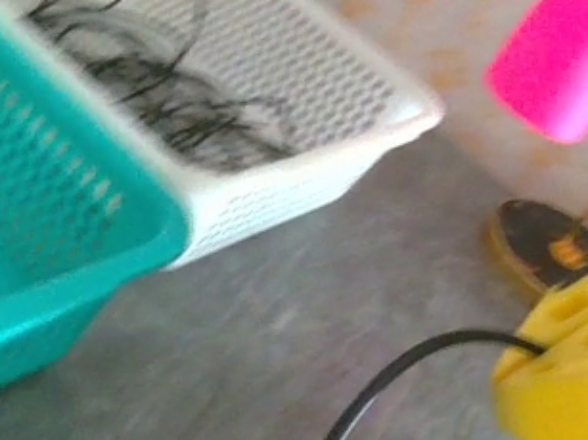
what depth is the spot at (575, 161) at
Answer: 755 millimetres
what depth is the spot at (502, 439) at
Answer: 471 millimetres
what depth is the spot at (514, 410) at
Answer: 161 millimetres
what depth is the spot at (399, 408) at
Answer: 460 millimetres
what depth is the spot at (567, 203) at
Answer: 770 millimetres
